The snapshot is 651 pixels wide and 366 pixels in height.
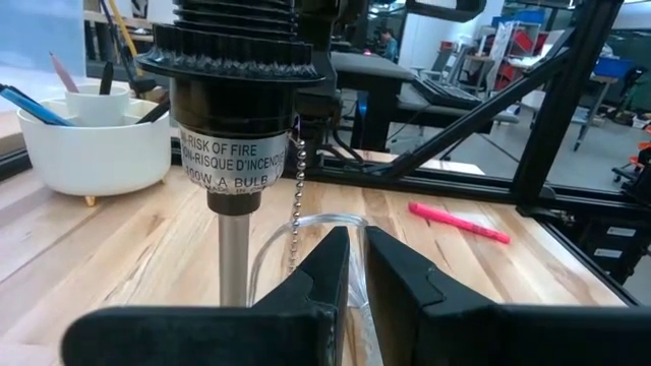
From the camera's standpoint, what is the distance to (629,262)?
56.0cm

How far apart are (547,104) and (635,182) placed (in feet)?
0.911

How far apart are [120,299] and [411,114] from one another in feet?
2.669

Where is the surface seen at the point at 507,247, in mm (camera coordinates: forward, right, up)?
(403, 221, -77)

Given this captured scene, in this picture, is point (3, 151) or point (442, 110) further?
point (442, 110)

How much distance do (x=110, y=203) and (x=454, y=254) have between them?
403 mm

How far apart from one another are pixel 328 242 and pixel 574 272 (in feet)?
1.343

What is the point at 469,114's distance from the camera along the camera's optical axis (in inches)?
18.70

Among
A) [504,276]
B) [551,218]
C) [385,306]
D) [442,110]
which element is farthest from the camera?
[442,110]

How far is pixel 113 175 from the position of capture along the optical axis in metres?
0.361

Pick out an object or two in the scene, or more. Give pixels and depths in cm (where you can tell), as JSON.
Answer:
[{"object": "socket", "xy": [240, 102], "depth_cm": 8.7}, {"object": "pull chain", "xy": [298, 203]}]

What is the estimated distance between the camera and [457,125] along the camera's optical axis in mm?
478

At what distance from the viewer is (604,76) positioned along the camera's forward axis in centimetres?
399.9

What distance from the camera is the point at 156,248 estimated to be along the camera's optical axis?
1.065ft

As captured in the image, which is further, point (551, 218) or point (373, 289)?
point (551, 218)

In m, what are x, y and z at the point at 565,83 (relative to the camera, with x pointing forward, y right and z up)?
(0.447, 0.326, 0.139)

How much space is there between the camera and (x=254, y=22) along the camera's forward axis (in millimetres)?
84

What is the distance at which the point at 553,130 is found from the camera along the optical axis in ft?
1.557
